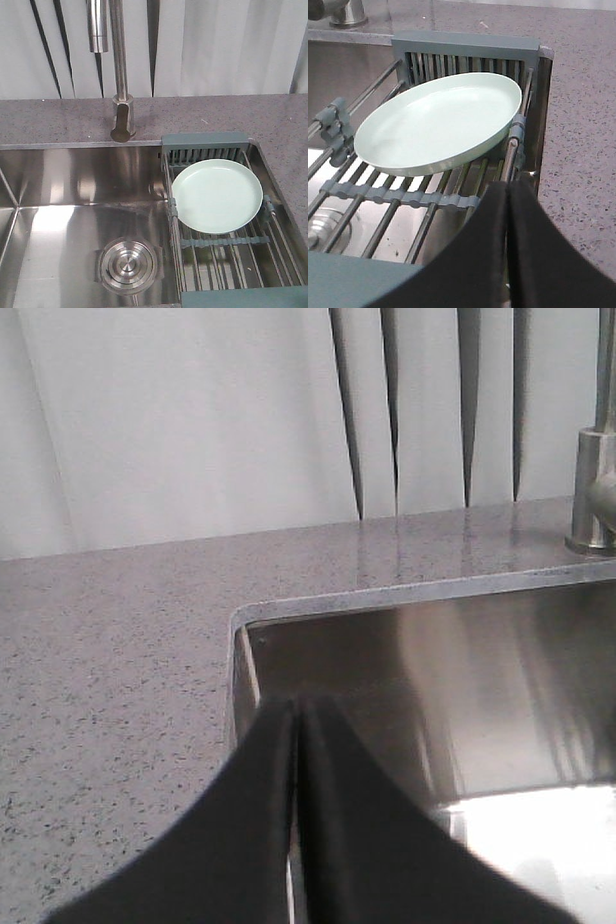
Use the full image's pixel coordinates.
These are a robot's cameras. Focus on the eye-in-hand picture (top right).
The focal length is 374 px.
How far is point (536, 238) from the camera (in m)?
0.08
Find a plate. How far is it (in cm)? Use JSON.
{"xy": [440, 123], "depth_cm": 41.2}
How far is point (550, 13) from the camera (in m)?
0.58
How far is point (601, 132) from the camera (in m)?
0.30
